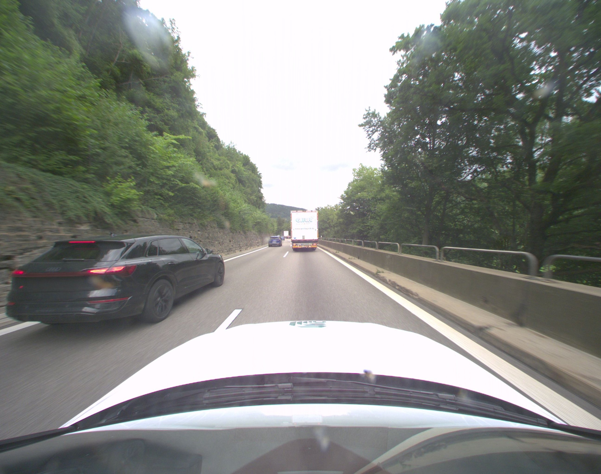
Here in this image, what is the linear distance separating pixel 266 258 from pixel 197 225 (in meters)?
4.88

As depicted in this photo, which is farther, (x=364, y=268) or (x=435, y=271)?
(x=364, y=268)

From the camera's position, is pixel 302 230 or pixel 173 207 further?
pixel 302 230

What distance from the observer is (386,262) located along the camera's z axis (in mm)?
9048

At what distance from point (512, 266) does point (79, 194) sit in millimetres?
18962

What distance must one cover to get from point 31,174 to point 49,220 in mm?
1147

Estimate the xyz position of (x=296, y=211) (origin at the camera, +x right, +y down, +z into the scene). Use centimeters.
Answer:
(-73, -221, 2053)

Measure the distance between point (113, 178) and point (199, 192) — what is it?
21.0 ft

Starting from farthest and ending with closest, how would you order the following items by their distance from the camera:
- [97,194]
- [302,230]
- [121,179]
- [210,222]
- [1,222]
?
[302,230] > [210,222] > [121,179] > [97,194] > [1,222]

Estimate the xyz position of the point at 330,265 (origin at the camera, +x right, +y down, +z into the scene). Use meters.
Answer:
(1.33, 1.53, 11.51)

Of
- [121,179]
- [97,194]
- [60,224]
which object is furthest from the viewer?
[121,179]

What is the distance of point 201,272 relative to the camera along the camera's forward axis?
582 cm

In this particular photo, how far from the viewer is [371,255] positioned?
35.9 ft

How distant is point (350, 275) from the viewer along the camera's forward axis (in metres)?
8.63

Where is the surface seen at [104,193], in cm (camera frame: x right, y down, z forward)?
(-673, -140, 756)

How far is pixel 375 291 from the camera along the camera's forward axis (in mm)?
6139

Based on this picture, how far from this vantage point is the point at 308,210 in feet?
67.6

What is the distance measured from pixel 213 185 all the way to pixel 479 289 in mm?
16961

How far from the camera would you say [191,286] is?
538 cm

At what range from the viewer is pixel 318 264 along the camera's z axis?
40.3ft

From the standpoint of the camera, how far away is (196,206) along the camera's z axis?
572 inches

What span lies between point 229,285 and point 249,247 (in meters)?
19.4

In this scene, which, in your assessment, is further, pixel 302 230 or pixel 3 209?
pixel 302 230
